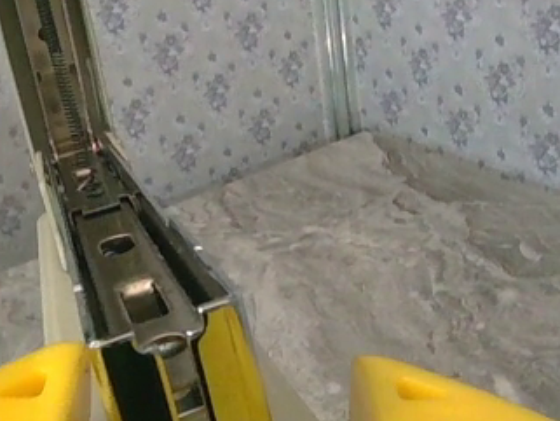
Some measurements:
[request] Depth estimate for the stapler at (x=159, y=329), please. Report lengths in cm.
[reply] Approximately 7.2cm.
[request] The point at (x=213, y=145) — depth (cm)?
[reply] I'd estimate 88.3cm.
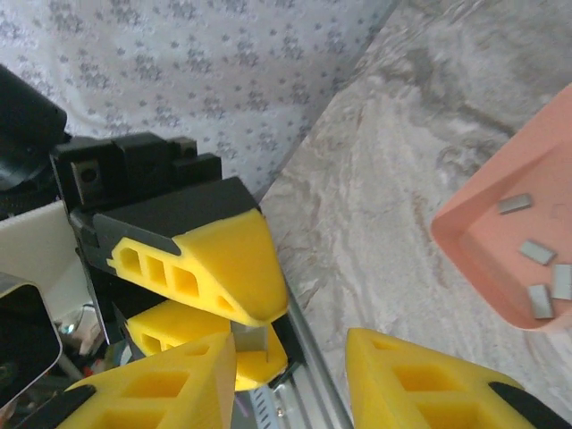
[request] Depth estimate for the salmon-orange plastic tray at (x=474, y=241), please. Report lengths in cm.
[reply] Approximately 33.4cm.
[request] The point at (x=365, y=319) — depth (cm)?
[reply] I'd estimate 40.1cm.
